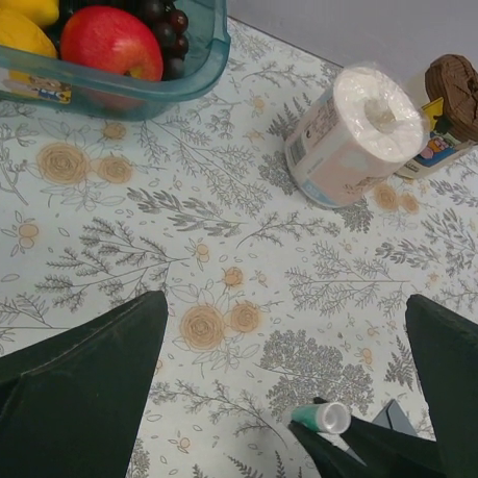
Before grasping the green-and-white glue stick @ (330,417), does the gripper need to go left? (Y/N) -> N
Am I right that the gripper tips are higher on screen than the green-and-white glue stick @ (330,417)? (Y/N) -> Y.
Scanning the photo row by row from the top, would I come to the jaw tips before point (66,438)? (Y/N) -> Y.
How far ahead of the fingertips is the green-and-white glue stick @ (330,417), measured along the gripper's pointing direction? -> Approx. 0.5cm.
